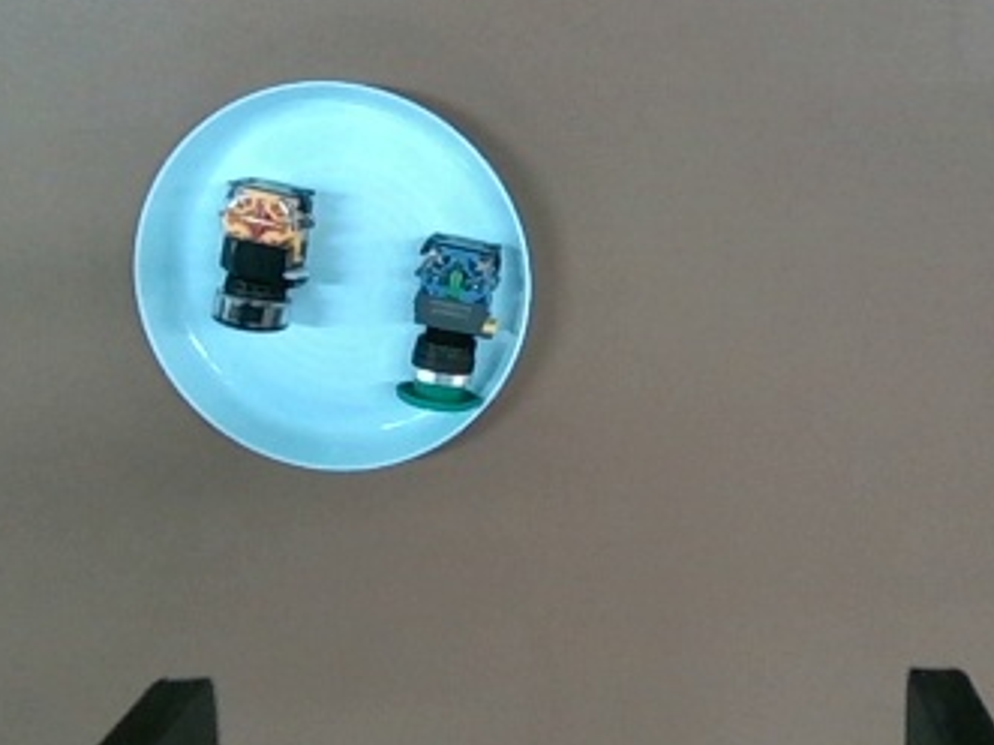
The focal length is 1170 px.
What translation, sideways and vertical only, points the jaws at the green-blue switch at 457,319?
Left by 74 millimetres and up by 1 millimetre.
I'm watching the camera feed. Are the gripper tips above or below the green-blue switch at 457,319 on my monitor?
The gripper tips appear below the green-blue switch at 457,319 in the photo.
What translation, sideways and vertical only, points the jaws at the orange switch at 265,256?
Left by 161 millimetres and up by 30 millimetres.
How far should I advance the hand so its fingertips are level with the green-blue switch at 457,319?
365 millimetres.
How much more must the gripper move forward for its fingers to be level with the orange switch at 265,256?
364 millimetres.
